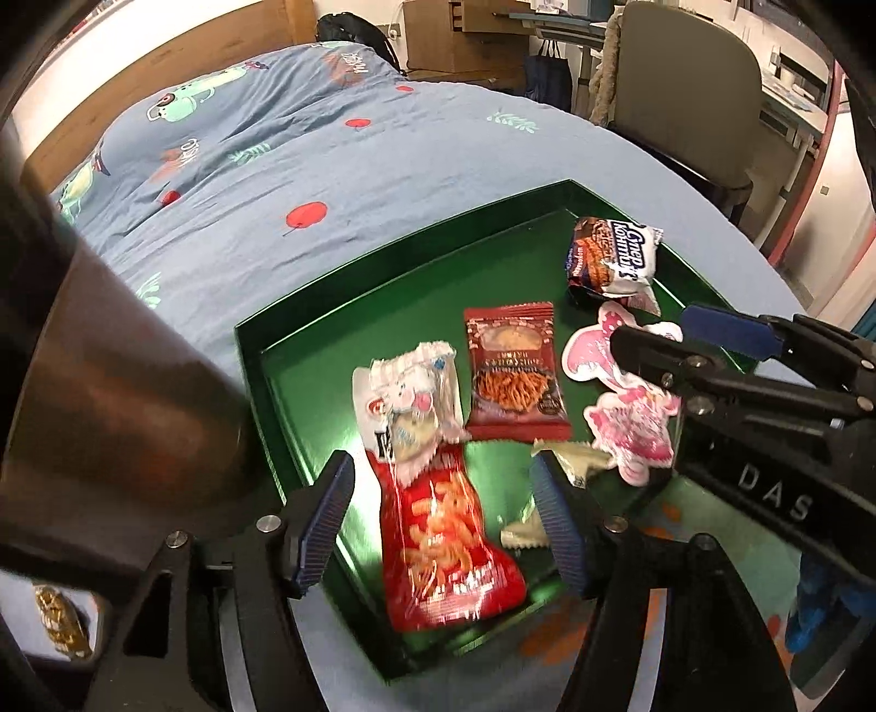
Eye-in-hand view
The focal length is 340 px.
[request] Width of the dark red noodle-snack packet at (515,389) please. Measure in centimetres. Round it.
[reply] roughly 5 cm
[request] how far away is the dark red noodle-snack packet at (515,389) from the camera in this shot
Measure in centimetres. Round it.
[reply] roughly 18 cm
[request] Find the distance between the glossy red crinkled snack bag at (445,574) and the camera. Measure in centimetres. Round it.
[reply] roughly 13 cm
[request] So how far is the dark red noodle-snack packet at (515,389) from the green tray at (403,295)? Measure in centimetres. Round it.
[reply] roughly 10 cm
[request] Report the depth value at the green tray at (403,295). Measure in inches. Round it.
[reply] roughly 9 in
